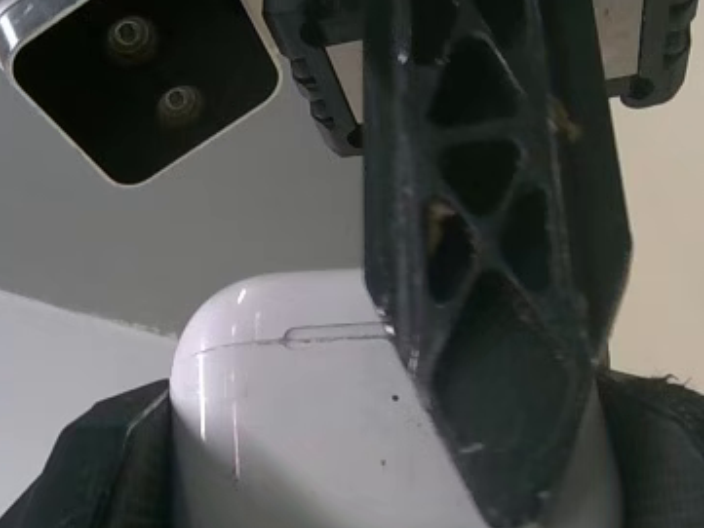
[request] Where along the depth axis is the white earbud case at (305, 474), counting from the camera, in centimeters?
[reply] 8.0 centimeters, roughly.
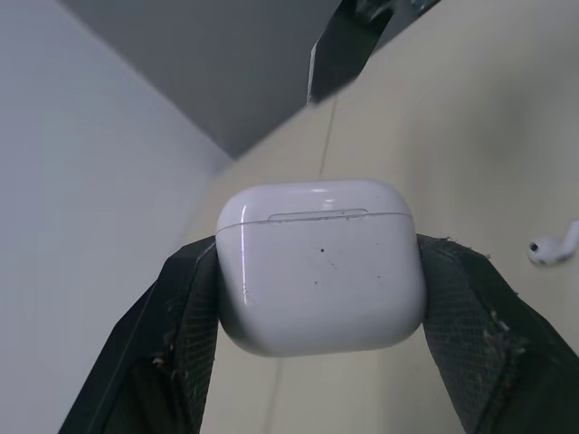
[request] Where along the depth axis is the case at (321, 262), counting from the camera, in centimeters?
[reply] 8.2 centimeters, roughly.
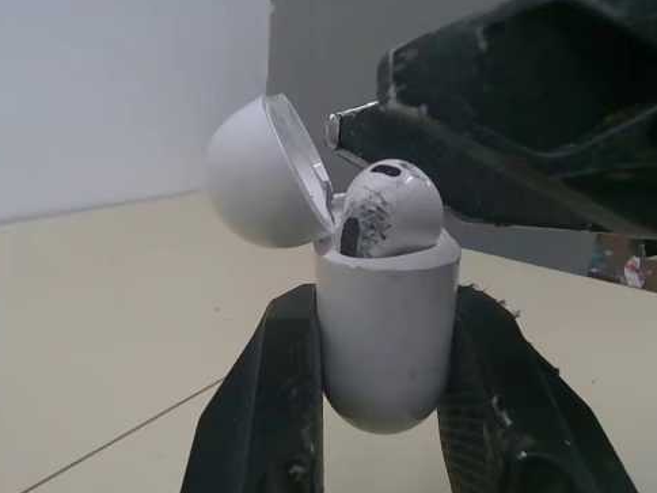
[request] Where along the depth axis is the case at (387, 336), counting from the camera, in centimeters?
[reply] 6.9 centimeters, roughly.
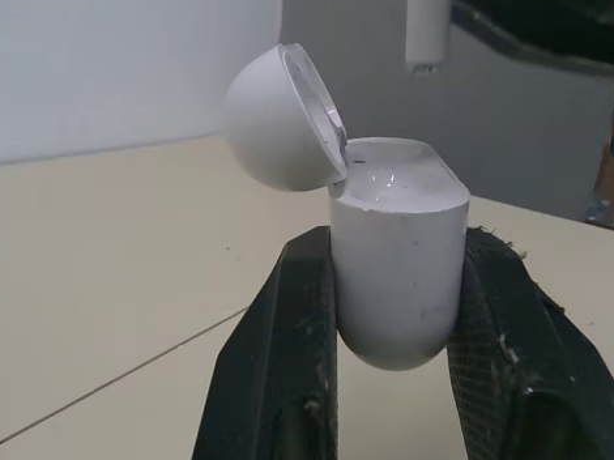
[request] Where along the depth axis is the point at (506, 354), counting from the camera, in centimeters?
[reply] 6.1 centimeters, roughly.
